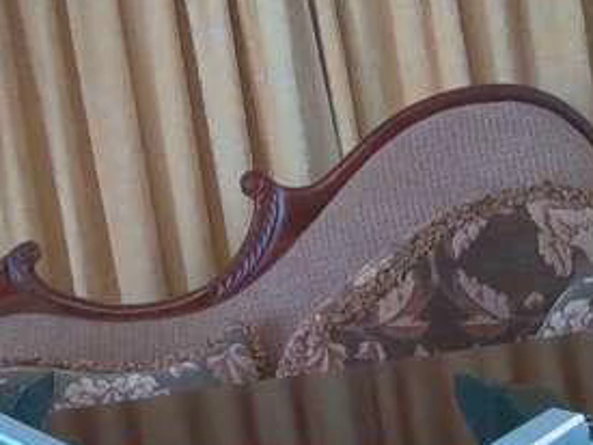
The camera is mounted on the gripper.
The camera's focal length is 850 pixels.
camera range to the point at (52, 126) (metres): 2.4
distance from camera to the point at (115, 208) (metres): 2.4
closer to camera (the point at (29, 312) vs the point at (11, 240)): point at (29, 312)
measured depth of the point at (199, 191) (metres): 2.4
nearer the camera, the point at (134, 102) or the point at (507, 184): point at (507, 184)
